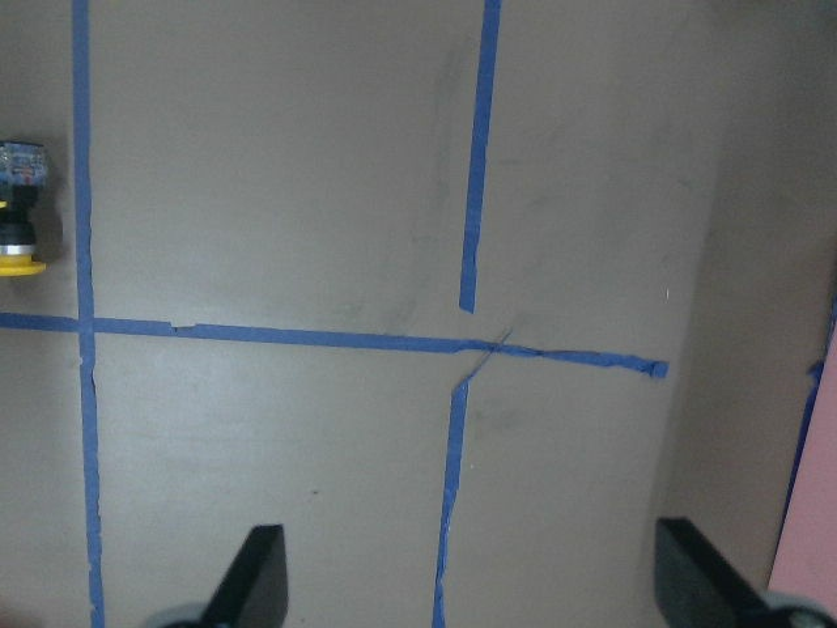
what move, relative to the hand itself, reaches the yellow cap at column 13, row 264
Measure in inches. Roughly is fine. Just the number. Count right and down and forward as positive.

-10, -3, 8

